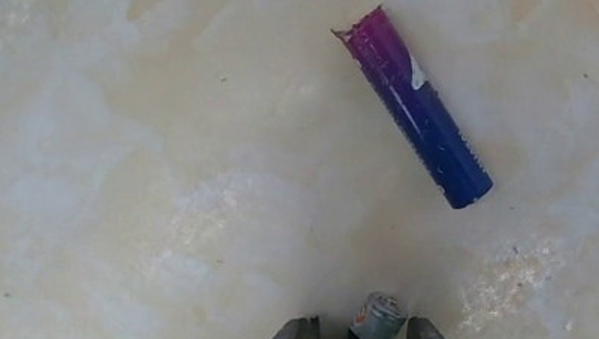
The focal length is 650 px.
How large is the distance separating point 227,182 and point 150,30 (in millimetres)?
35

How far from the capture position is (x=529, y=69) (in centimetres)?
13.4

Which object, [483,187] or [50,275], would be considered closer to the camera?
[483,187]

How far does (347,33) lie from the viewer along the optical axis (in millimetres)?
131

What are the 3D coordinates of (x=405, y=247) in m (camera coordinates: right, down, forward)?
(0.024, 0.018, 0.143)

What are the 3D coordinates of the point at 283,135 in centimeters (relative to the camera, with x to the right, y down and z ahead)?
(-0.3, -0.7, 14.2)

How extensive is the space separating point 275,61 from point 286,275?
0.047 meters

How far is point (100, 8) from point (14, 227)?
52 mm

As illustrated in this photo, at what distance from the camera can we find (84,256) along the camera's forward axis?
15.1 cm

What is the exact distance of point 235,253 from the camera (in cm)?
14.7

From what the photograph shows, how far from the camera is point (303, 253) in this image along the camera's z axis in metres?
0.146

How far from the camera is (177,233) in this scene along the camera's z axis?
0.148m

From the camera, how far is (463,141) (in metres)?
0.133

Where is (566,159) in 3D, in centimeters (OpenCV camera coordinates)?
(5.8, -0.2, 13.6)

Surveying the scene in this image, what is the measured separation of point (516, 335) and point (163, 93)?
0.096m

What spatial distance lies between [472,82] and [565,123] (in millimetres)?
22

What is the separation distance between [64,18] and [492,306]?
111 millimetres

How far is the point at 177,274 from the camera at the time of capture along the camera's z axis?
14.9 cm

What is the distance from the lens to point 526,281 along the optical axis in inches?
5.57
